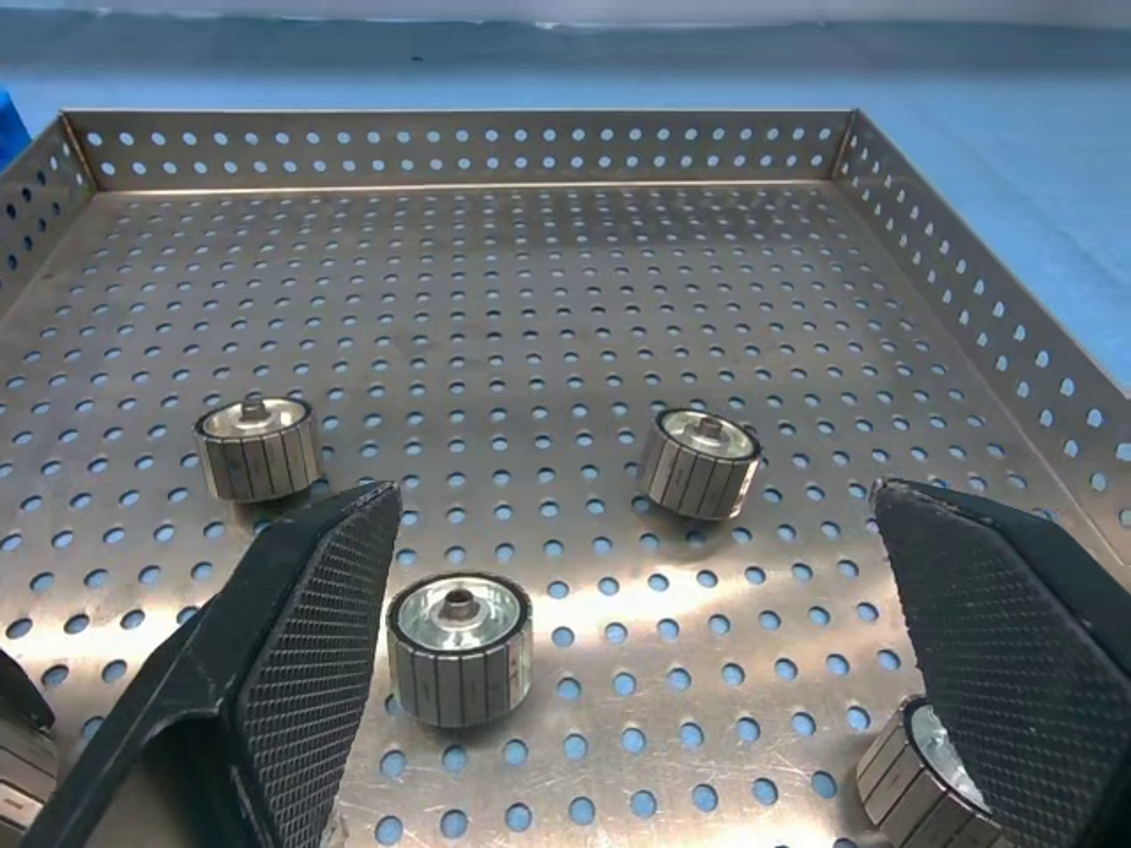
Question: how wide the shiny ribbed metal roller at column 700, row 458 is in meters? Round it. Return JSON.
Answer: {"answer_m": 0.03}

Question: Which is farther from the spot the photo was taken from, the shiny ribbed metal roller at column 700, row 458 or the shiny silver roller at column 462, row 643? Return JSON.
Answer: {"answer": "shiny ribbed metal roller"}

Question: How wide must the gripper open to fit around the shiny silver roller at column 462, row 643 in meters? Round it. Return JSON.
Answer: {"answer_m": 0.03}

